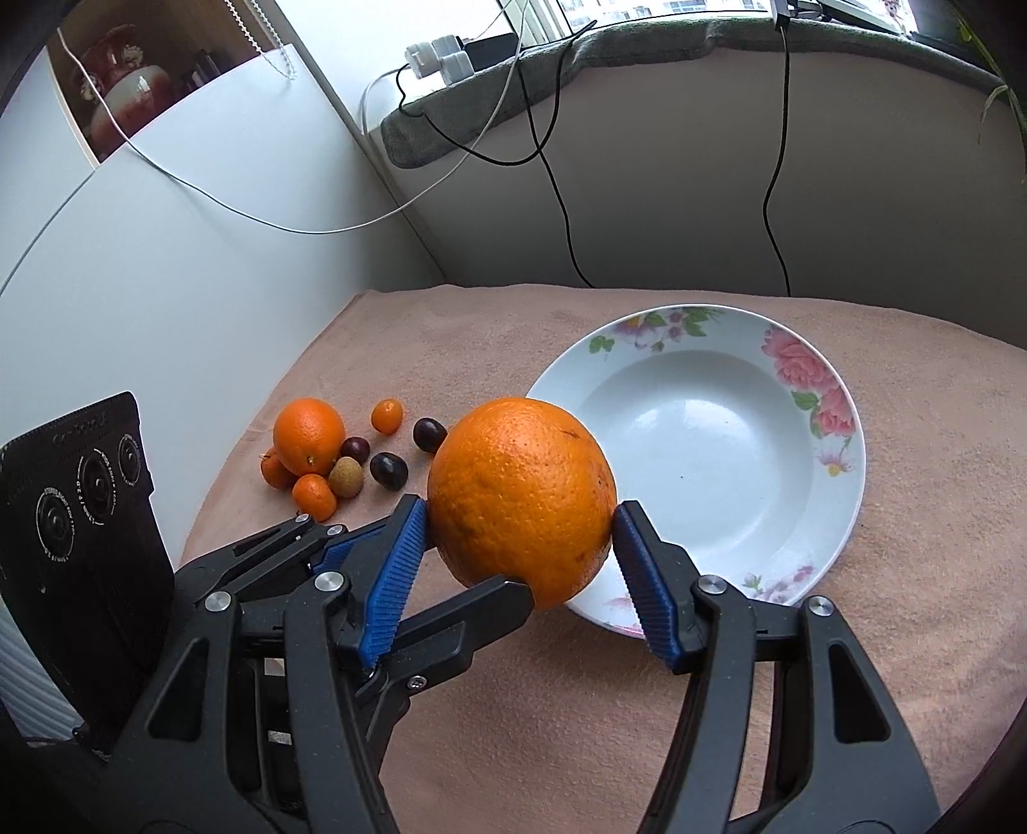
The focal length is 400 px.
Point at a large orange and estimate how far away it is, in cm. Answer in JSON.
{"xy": [522, 493], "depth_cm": 10.3}
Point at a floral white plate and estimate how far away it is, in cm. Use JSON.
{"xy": [722, 421], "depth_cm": 19.1}
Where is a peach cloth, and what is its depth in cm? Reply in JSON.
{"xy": [558, 725], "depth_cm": 13.2}
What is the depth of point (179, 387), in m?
0.32
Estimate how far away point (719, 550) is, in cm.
15.2
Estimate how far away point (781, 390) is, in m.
0.17
